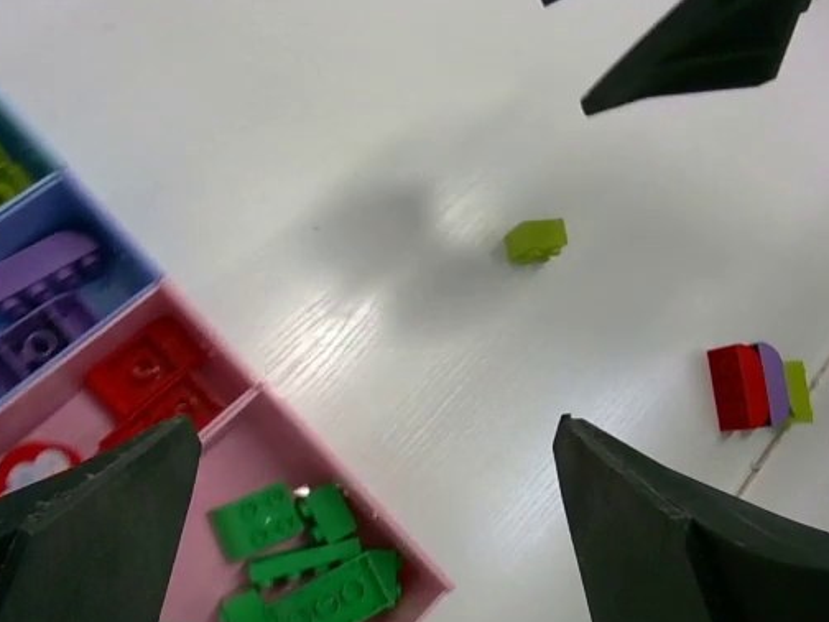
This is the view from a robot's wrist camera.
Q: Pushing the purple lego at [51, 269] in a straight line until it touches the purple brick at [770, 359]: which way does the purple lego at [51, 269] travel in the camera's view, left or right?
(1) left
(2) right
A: (2)
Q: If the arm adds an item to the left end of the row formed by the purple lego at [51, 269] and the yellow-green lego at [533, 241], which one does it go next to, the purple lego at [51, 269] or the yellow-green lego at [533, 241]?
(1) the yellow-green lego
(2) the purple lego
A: (2)
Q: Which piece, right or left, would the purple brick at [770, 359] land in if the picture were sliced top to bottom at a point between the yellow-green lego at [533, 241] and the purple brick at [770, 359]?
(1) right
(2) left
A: (1)
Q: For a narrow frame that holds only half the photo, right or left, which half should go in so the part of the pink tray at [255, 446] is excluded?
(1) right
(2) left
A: (1)
